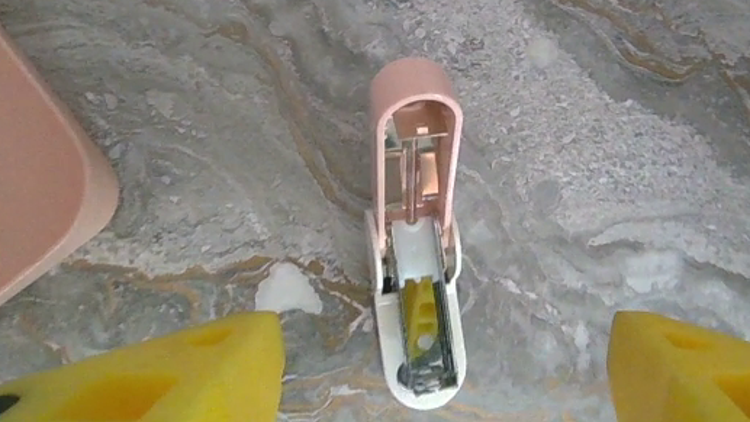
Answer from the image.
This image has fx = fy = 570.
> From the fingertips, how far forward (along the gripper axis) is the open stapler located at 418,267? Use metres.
0.073 m
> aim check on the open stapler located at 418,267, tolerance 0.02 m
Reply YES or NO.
NO
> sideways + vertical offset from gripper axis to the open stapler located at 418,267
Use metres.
left 0.008 m and down 0.043 m
